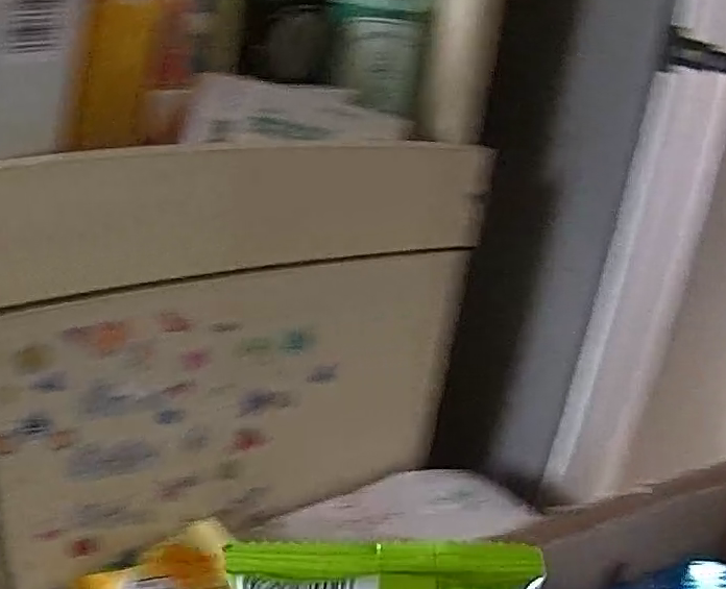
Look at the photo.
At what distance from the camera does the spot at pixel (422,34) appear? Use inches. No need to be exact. 16in
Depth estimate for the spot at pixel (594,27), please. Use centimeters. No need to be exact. 43cm
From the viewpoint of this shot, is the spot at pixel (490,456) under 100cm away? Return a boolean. true
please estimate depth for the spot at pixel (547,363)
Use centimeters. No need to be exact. 50cm
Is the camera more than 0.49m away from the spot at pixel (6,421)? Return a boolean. false
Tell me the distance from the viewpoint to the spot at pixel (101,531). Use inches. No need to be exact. 14in
